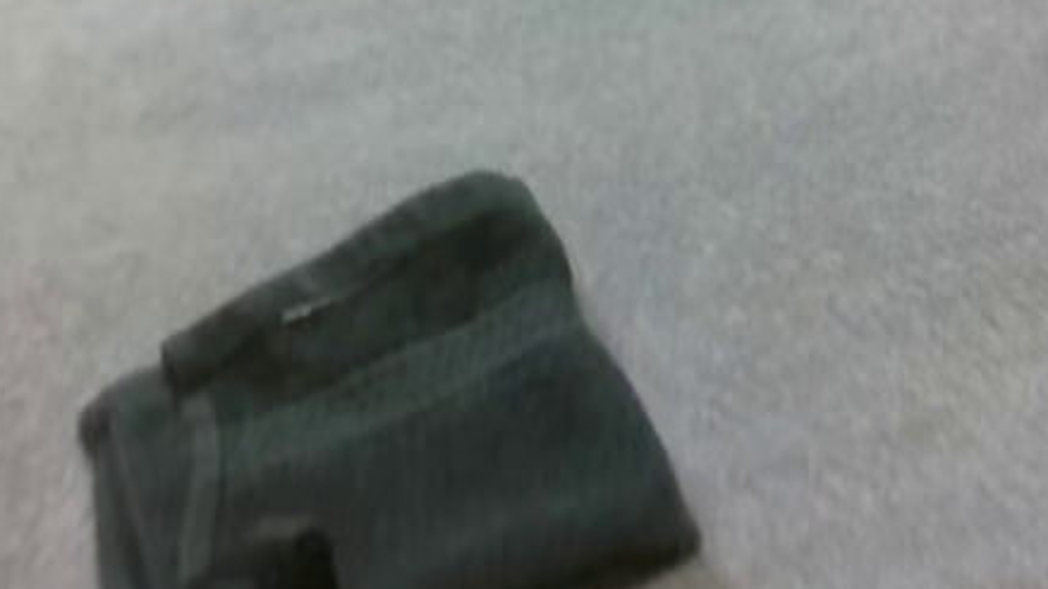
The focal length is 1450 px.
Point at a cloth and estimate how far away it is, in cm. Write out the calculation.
Pixel: (412, 393)
Endpoints: (101, 556), (605, 354)
Apparent size = √((605 - 101)² + (556 - 354)²) = 543 px
Actual size ≈ 15.4 cm
Distance from the camera = focal length × actual size / apparent size = 1450 × 15.4 / 543 = 41.1 cm
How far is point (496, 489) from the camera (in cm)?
39.6
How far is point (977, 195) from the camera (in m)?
0.467
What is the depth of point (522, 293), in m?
0.433
